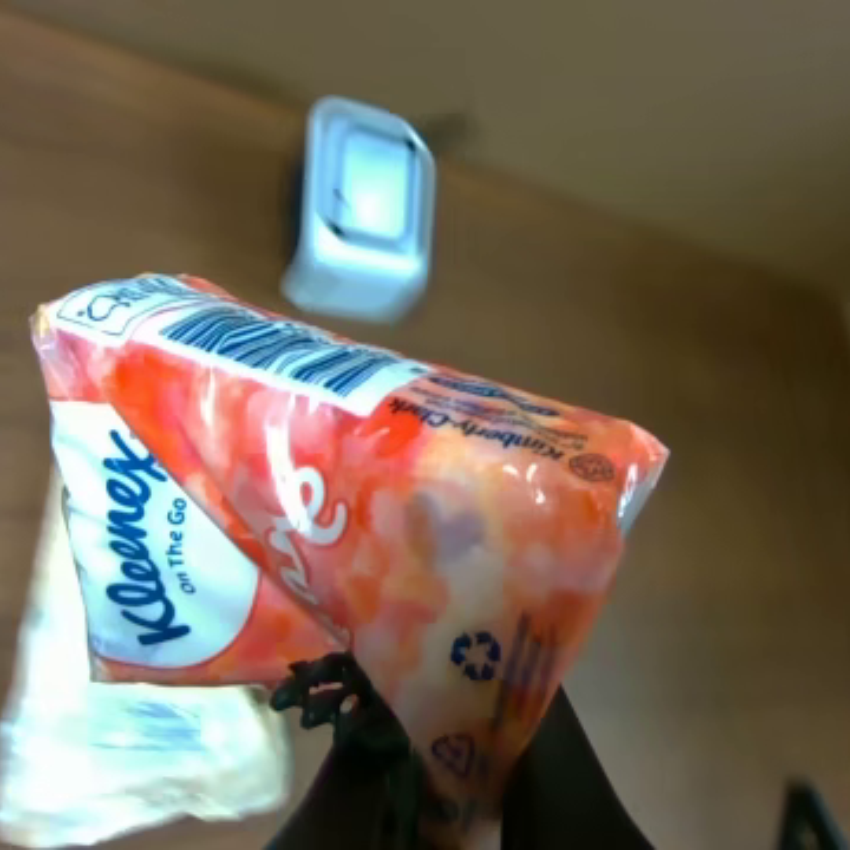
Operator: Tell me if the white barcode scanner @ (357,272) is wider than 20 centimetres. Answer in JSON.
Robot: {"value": false}
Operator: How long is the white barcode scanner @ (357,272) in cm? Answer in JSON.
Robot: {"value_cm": 14.5}
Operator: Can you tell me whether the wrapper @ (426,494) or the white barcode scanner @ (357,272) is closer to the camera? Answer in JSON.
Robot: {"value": "wrapper"}
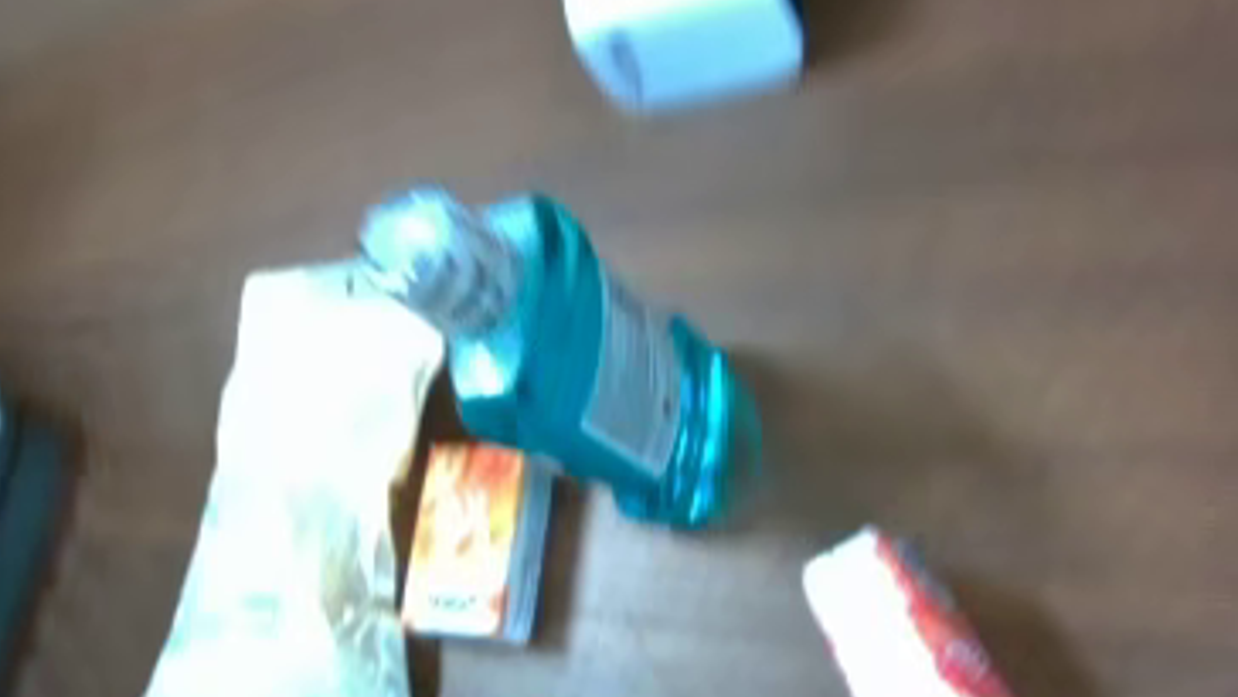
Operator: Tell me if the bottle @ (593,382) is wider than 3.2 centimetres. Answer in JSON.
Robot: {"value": true}
